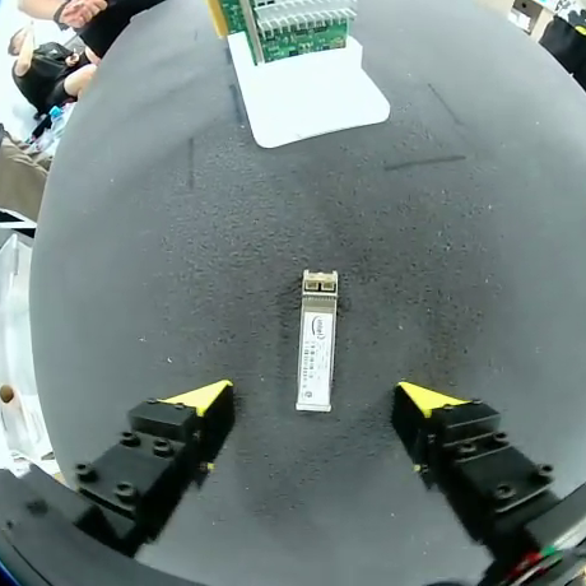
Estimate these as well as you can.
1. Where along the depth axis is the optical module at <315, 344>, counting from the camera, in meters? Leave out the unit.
0.102
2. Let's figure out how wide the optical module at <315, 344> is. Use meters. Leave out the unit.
0.013
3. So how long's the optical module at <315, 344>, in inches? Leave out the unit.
2.2
